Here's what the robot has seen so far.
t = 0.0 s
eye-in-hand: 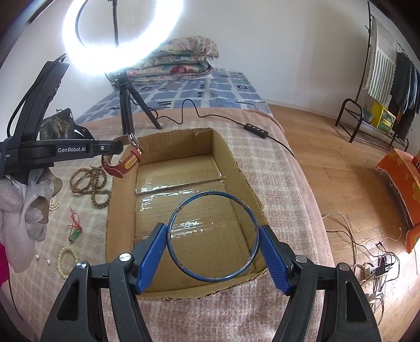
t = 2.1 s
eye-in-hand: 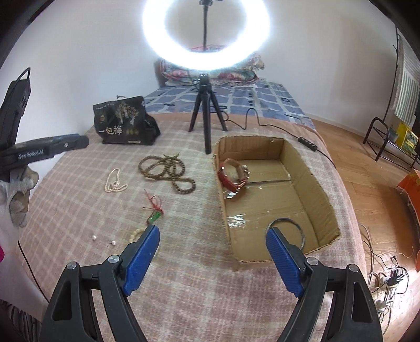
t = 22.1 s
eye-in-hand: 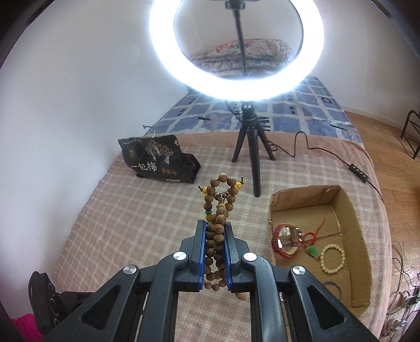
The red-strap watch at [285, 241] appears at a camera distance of 269mm.
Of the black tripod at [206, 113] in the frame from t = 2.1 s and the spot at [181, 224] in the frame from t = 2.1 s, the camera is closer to the spot at [181, 224] in the frame from t = 2.1 s.
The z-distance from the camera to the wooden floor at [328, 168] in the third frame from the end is 814mm.
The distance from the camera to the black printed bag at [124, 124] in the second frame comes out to 418mm.
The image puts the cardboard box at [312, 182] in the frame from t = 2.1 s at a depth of 254mm.
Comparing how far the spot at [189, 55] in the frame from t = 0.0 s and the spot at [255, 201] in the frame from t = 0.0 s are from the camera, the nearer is the spot at [255, 201] in the frame from t = 0.0 s.
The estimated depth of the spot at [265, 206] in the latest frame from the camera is 342mm.
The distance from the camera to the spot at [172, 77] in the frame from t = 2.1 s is 1001mm.
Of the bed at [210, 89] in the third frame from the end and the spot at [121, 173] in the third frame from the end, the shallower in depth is the spot at [121, 173] in the third frame from the end.
